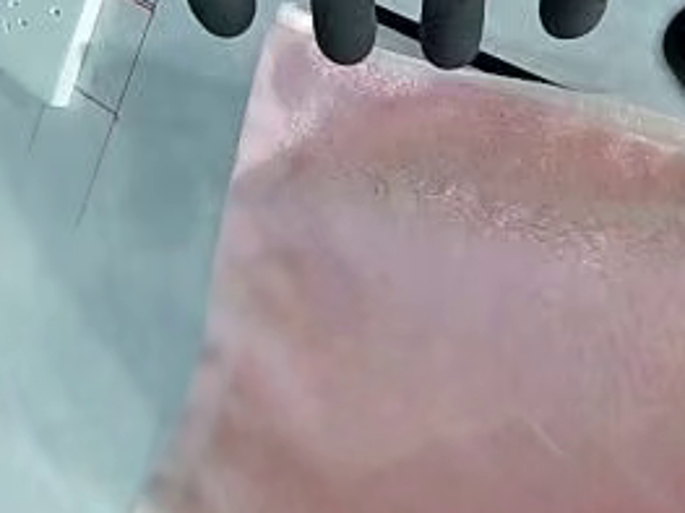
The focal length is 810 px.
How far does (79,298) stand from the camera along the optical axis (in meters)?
0.485

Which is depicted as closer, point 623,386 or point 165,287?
point 623,386

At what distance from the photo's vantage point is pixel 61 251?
1.624 feet

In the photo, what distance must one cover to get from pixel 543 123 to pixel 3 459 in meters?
0.402

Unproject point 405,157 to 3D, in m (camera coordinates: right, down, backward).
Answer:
(0.025, -0.040, -0.326)

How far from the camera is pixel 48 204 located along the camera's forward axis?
0.502 metres

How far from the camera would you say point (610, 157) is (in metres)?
0.276

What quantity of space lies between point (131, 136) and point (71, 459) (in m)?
0.185

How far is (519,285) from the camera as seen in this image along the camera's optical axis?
11.59 inches

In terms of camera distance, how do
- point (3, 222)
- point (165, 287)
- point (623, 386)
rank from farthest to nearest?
point (3, 222) > point (165, 287) > point (623, 386)

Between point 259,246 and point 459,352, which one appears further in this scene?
point 259,246

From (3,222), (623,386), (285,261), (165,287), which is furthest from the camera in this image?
(3,222)

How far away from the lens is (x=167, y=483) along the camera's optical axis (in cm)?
40.2

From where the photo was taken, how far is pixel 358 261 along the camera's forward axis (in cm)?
33.8

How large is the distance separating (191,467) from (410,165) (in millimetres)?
174

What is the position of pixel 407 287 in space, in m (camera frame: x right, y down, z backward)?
(0.026, 0.012, -0.323)

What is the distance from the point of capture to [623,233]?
272 mm

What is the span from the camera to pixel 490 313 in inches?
11.83

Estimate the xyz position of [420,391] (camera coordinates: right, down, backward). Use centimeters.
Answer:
(3.0, 5.1, -31.7)

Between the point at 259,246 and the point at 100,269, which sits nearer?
the point at 259,246

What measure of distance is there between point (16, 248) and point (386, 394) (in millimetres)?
296

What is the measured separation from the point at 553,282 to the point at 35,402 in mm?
347

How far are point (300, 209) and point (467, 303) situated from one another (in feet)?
0.299
